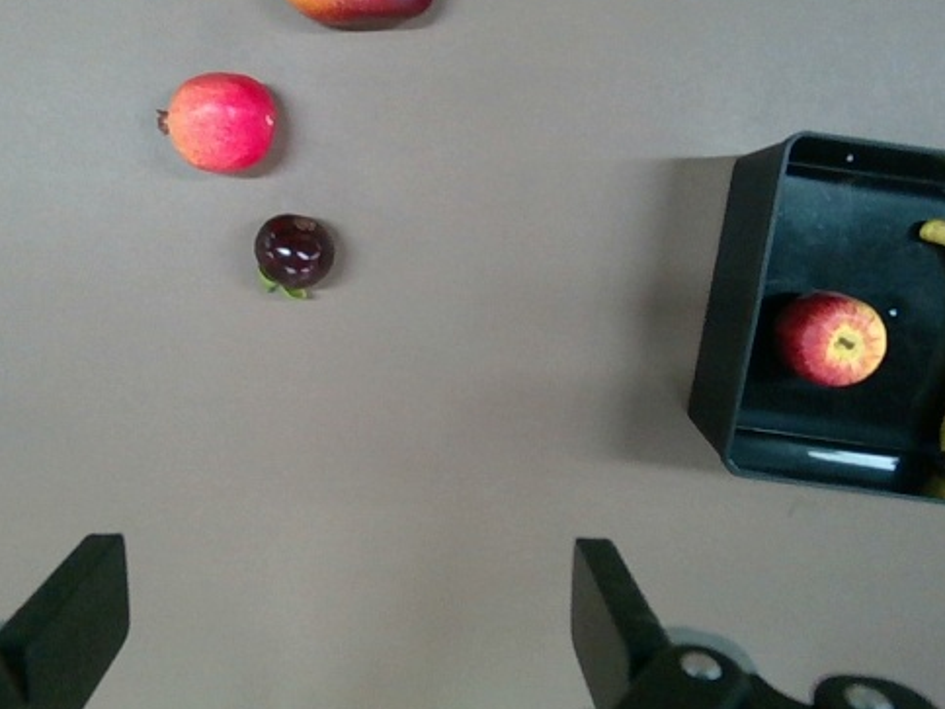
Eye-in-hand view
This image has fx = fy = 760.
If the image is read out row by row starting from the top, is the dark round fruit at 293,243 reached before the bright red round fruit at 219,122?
No.

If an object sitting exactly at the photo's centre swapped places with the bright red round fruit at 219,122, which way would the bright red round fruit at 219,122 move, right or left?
Right.

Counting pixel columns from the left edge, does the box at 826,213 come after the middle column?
Yes.

